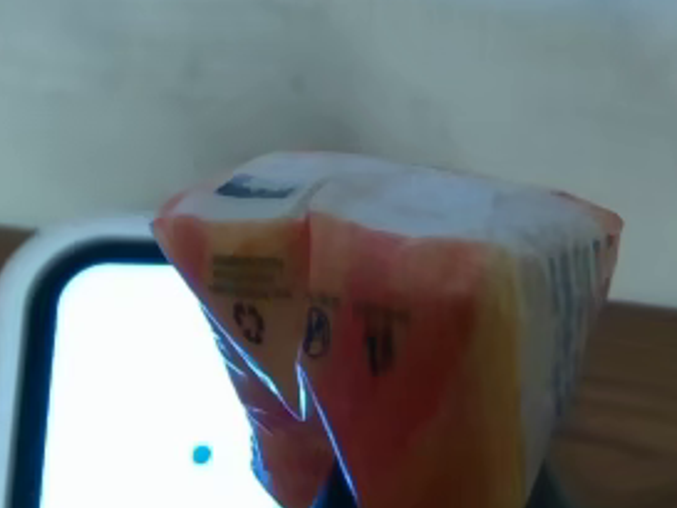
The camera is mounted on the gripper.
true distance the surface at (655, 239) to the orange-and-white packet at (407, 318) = 23cm
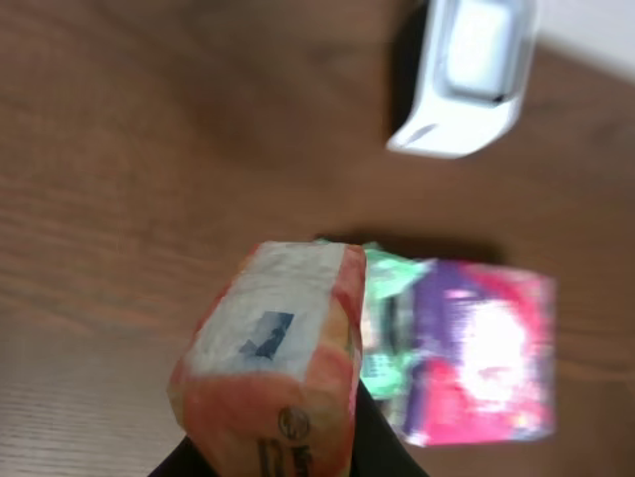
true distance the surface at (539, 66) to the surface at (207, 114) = 35cm
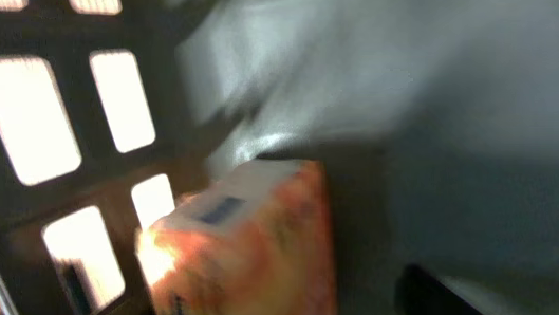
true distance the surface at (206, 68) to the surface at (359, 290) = 9cm
